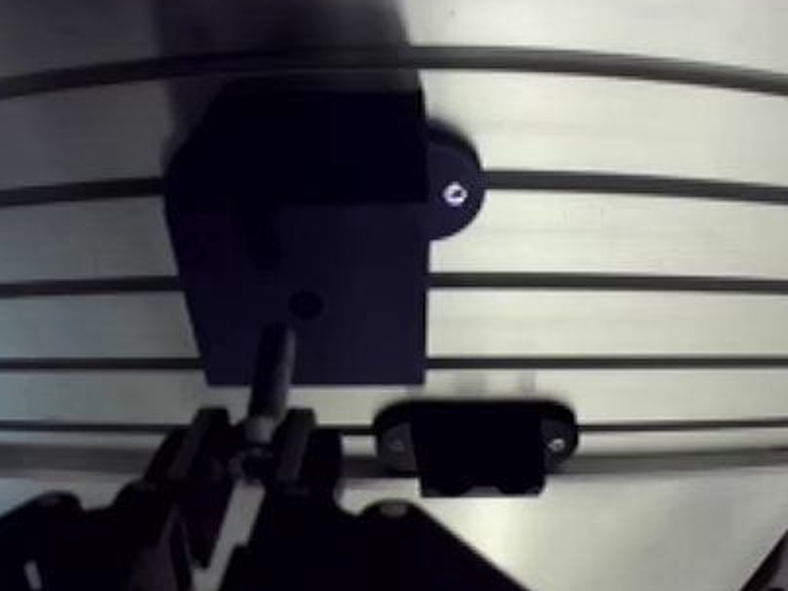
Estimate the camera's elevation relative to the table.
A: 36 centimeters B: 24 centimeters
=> B
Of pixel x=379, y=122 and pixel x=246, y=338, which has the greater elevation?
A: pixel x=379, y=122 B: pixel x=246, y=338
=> B
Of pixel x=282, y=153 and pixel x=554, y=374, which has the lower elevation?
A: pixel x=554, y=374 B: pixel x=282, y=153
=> A
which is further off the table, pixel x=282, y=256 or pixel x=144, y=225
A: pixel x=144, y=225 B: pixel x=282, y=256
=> B
